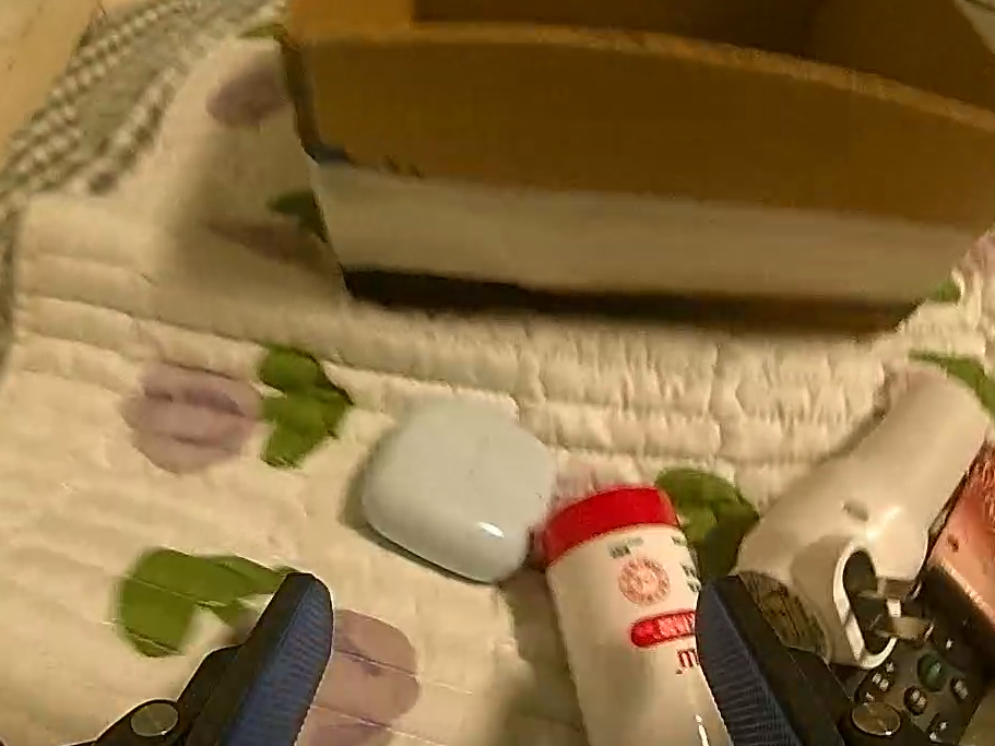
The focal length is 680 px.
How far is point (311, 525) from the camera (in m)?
0.169
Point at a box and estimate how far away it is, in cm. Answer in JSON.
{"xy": [611, 77], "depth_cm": 13.4}
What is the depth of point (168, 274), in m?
0.187
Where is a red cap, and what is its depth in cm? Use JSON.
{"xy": [635, 506], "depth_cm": 15.7}
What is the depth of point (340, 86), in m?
0.136
